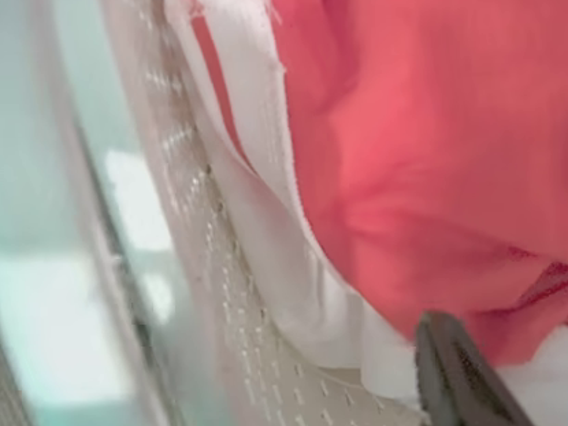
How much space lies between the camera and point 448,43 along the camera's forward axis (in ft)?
0.552

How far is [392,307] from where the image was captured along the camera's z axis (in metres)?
0.176

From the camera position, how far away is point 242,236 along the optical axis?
17.1 cm

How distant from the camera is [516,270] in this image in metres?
0.178

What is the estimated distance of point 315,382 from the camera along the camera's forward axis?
17.9cm

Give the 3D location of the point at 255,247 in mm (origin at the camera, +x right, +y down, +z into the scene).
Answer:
(-7, 9, 171)

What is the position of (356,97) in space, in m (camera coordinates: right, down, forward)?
(0.018, -0.028, 0.166)

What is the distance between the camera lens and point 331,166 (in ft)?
0.545

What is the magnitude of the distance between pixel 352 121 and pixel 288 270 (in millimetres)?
41

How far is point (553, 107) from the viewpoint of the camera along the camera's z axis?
17.0 centimetres

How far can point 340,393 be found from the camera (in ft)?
0.597

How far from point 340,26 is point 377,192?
4.2 centimetres

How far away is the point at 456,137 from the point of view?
171 mm

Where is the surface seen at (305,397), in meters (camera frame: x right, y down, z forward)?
(0.006, 0.049, 0.175)
